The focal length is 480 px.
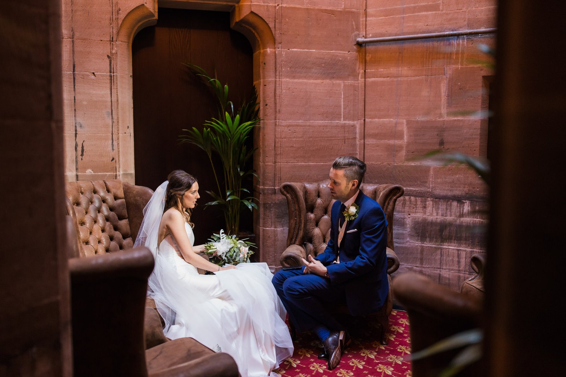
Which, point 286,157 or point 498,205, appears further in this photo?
point 286,157

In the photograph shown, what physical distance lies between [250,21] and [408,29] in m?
1.60

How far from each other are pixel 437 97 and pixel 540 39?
4.33m

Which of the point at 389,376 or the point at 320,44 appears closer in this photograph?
the point at 389,376

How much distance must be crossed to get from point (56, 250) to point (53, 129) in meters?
0.28

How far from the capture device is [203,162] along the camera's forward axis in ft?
17.1

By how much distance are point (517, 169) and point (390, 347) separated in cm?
324

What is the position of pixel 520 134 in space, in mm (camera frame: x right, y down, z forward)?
(360, -82, 729)

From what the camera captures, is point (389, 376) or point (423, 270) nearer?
point (389, 376)

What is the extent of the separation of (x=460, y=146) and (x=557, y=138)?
4.32 meters

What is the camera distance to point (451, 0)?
4.71m

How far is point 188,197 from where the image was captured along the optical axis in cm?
352

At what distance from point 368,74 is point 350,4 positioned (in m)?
0.74

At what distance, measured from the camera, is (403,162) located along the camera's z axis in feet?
16.2

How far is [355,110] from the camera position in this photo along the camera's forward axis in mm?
5109

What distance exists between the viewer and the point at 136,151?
4.98 metres

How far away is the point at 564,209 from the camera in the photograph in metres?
0.69

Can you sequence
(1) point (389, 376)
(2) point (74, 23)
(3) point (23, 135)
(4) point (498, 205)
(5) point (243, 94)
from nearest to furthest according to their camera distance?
(4) point (498, 205) → (3) point (23, 135) → (1) point (389, 376) → (2) point (74, 23) → (5) point (243, 94)

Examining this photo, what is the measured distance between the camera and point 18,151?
105 centimetres

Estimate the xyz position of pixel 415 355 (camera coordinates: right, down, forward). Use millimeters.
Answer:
(271, 342, 979)

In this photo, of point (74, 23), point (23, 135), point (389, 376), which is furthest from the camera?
point (74, 23)

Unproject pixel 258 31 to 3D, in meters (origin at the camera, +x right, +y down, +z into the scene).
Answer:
(-0.25, -1.61, 4.91)

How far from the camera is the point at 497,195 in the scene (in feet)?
2.49
